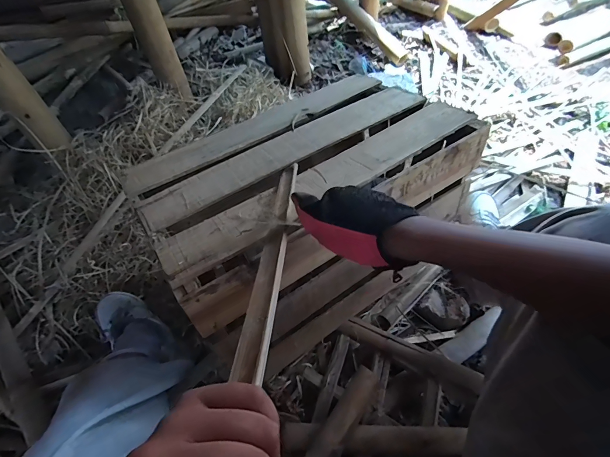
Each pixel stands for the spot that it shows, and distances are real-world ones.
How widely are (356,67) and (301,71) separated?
31.2 cm

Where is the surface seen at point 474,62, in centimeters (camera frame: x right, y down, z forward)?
(78.4, -76.9, 151.8)

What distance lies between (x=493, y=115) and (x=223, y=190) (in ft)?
4.006

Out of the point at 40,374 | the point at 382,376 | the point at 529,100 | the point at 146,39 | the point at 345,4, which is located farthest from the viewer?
the point at 345,4

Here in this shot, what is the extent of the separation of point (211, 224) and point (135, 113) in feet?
2.556

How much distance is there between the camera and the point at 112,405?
37.7 centimetres

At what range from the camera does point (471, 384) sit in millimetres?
609

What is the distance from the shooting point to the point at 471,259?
324 millimetres

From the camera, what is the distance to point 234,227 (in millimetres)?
473

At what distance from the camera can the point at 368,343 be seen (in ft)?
2.275

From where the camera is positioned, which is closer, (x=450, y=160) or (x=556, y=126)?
(x=450, y=160)

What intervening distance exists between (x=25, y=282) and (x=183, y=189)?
2.035ft

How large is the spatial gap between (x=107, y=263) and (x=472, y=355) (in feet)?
3.052

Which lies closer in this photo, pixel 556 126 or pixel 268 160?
pixel 268 160

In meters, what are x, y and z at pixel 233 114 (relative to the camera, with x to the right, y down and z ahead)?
(-0.243, -0.390, 1.119)

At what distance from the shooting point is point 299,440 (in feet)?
1.869

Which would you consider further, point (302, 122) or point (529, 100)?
point (529, 100)

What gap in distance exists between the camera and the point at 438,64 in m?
1.533

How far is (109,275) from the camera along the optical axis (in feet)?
2.830

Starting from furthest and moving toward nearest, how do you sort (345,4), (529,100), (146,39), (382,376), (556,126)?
(345,4), (529,100), (556,126), (146,39), (382,376)

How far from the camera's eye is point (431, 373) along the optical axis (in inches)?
25.35

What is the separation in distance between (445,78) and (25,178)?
69.97 inches

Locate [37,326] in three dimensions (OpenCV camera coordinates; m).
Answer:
(-0.653, 0.240, 0.798)
